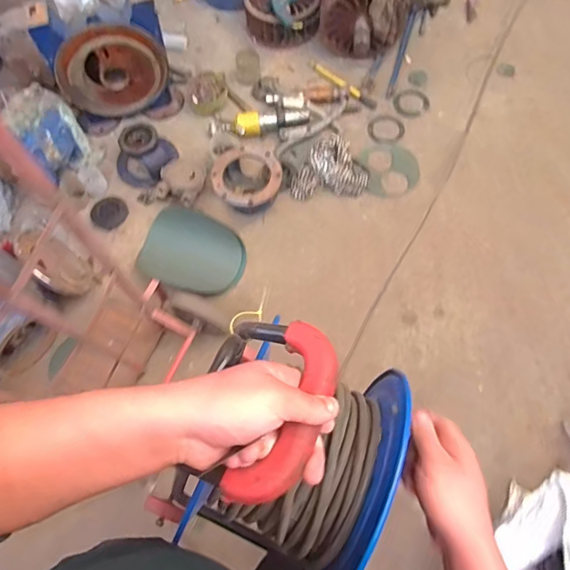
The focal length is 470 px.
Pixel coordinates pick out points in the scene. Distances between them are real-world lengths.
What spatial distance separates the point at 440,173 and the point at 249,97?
842 mm

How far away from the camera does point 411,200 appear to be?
5.776 feet

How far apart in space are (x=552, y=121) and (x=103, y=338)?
1864 mm

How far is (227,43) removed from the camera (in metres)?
2.073

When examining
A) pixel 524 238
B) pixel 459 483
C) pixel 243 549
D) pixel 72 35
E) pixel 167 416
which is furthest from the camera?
pixel 524 238

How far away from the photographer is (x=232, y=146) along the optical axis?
1.784 metres

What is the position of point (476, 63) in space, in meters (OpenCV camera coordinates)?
(0.791, -0.926, 1.995)

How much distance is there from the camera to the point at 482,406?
1515 mm

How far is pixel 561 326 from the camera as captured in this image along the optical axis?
62.79 inches

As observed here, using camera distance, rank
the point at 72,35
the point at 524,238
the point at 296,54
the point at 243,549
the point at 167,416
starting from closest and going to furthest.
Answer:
the point at 167,416 < the point at 243,549 < the point at 72,35 < the point at 524,238 < the point at 296,54

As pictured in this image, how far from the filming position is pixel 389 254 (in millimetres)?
1699

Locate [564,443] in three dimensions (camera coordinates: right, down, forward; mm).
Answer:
(798, 455, 1416)

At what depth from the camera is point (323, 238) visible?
172.0 cm

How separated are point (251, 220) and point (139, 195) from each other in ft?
1.458

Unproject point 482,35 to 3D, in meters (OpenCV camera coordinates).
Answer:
(0.840, -1.074, 2.057)

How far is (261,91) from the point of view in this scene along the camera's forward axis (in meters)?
1.946

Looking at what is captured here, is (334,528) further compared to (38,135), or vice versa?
(38,135)

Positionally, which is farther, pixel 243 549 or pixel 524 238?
pixel 524 238

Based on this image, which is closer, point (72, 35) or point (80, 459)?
point (80, 459)

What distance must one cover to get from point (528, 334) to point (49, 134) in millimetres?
1764

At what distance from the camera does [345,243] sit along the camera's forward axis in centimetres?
171.5

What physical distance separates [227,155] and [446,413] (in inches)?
44.48

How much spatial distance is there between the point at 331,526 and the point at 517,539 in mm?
849
